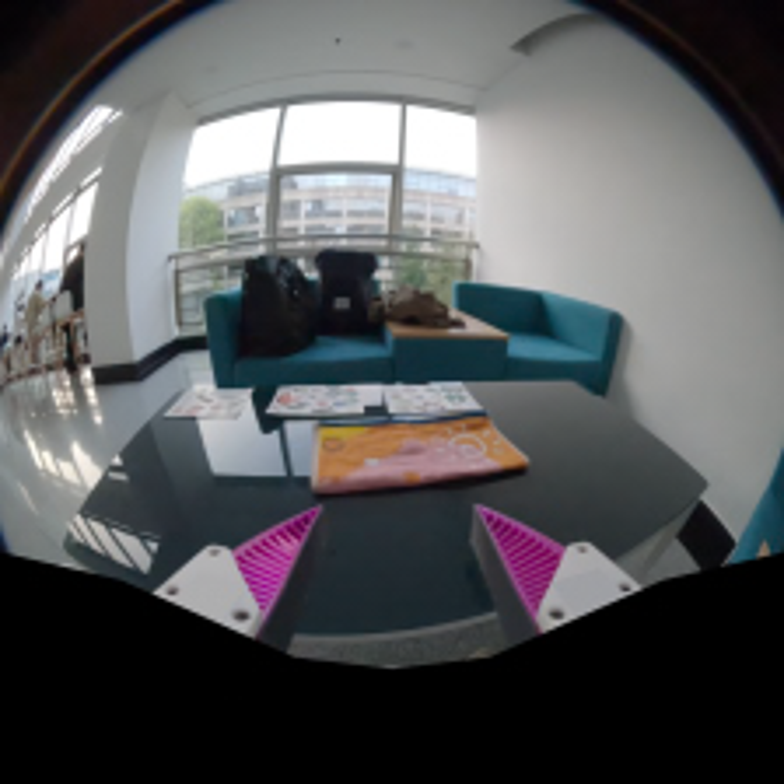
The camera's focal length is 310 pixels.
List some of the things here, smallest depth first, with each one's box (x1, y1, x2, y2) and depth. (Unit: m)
sticker sheet: [164, 385, 252, 420]; 0.649 m
sticker sheet: [266, 385, 364, 416]; 0.672 m
sticker sheet: [385, 382, 483, 416]; 0.718 m
black backpack: [238, 256, 318, 357]; 1.005 m
brown bag: [382, 287, 462, 329]; 1.146 m
black backpack: [315, 248, 378, 332]; 1.394 m
teal sofa: [203, 284, 620, 396]; 1.622 m

